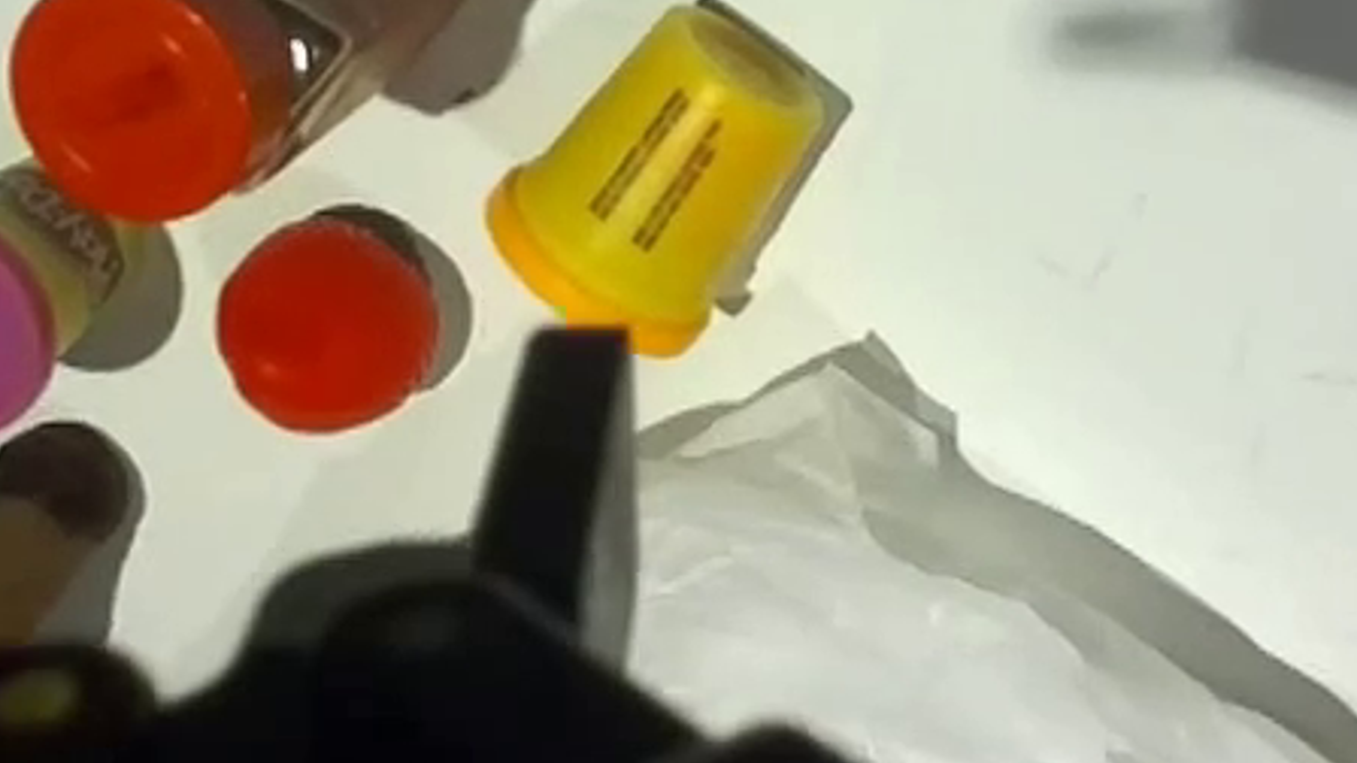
Which way the yellow cup at (x=628, y=213) moves to reach the spice jar at (x=222, y=37), left or right in the image: left.
The yellow cup at (x=628, y=213), when compared with the red lid at (x=331, y=325) in the photo, sits on the right.
The vertical direction in the picture that takes the spice jar at (x=222, y=37) to the red lid at (x=331, y=325) is down.
Vertical direction of the spice jar at (x=222, y=37) from the yellow cup at (x=628, y=213) in the frame: up
